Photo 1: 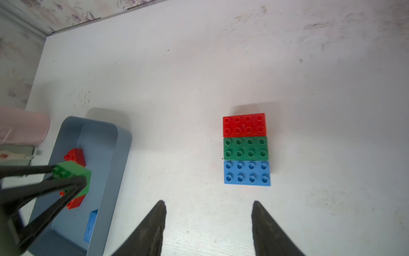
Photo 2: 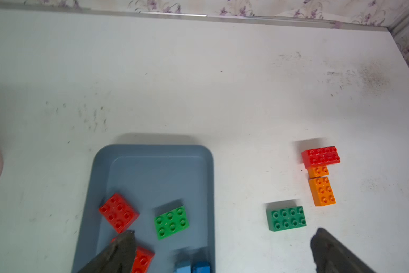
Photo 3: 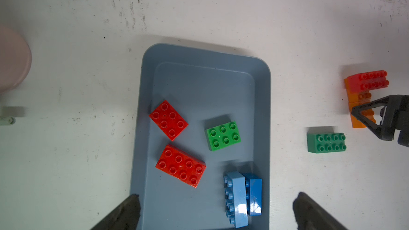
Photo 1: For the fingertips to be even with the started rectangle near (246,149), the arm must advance 11.2 centimeters.
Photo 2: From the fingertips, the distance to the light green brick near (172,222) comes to 21.3 centimeters.
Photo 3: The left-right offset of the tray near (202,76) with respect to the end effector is 2.6 centimeters left.
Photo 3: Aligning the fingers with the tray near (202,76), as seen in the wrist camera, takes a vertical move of 2.1 centimeters up.
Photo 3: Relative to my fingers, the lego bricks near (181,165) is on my left.
